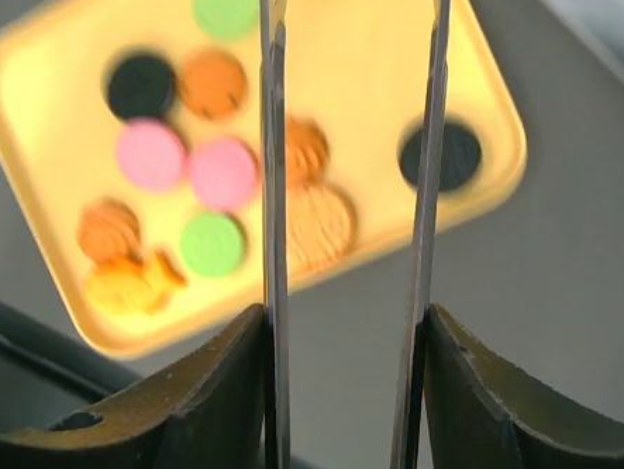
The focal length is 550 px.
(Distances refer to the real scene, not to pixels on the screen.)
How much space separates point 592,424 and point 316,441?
12.11 inches

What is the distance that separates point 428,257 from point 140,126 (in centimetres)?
19.2

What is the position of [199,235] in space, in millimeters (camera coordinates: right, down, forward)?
(-69, 1, 350)

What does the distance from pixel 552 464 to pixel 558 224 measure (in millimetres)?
278

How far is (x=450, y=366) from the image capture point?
103 mm

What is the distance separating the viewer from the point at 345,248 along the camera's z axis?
1.059 feet

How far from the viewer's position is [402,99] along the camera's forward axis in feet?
1.037

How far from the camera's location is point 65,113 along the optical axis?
37.3 centimetres

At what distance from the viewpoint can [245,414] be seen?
0.354 feet

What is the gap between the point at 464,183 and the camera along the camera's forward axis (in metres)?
0.301

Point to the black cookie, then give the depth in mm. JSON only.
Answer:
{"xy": [441, 157], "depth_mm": 309}

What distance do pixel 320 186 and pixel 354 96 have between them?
0.186 ft

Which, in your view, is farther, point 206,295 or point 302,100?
point 206,295

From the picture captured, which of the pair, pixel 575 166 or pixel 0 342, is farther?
pixel 0 342

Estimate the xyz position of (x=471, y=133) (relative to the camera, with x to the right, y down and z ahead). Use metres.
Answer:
(0.088, -0.056, 0.298)

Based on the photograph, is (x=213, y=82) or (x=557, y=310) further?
(x=213, y=82)

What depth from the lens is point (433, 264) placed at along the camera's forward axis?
0.322 meters

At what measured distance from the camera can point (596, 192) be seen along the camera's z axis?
294 millimetres
